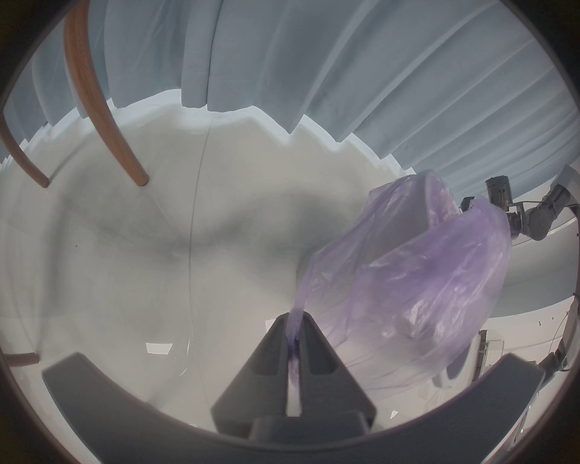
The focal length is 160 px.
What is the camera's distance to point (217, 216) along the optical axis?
0.870 ft

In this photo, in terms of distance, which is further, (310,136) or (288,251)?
(310,136)

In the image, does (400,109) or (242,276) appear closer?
(242,276)

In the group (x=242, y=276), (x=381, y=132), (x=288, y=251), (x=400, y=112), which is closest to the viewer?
(x=242, y=276)

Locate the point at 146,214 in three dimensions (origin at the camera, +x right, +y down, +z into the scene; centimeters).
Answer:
(-24.9, -3.1, 21.2)

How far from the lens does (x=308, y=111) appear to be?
411mm

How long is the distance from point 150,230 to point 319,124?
51.4 centimetres

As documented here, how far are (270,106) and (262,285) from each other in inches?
16.63

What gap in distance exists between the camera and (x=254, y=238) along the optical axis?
0.28m

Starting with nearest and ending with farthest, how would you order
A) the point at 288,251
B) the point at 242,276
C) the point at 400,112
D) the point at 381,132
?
the point at 242,276 < the point at 288,251 < the point at 400,112 < the point at 381,132

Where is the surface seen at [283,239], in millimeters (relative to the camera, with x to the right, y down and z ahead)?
(-13, 13, 305)

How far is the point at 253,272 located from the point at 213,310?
93mm

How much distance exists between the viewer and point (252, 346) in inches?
8.84

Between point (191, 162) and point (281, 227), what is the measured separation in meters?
0.23

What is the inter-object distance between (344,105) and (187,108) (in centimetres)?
41.9

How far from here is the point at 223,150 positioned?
30.5 cm

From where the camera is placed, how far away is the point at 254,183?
1.029 feet

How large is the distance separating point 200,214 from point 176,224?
0.151ft

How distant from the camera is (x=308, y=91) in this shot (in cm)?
25.5

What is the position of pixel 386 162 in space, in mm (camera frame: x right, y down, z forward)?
(429, -312, 589)

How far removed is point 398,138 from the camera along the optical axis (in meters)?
0.41

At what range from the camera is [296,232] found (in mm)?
320

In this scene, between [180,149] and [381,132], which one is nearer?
[180,149]
